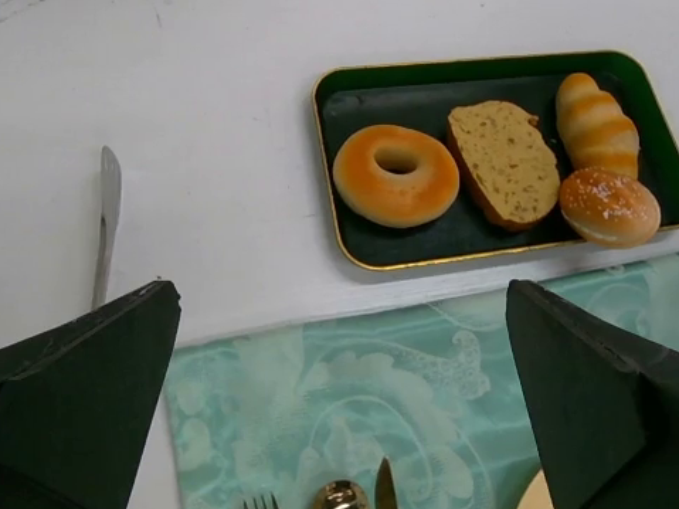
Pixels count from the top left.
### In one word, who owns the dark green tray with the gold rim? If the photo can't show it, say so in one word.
Unknown

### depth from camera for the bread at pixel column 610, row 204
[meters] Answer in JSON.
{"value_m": 0.391}

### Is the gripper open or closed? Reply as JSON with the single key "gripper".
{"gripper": "open"}

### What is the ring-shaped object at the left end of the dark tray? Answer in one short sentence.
It is a bagel.

